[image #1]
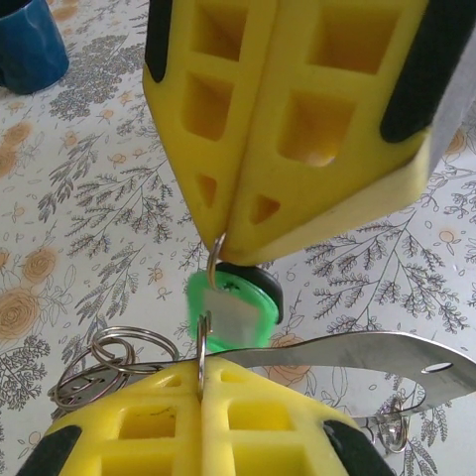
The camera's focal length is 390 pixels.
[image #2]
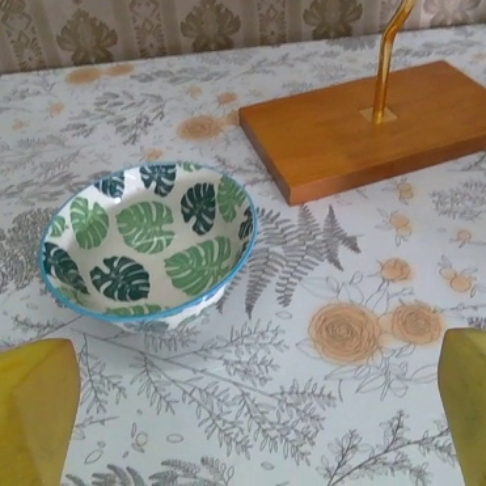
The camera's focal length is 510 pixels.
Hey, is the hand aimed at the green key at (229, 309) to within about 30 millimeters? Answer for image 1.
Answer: yes
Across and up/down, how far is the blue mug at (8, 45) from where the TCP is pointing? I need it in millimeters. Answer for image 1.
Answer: left 189 millimeters; up 79 millimeters
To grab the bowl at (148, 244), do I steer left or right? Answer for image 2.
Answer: left
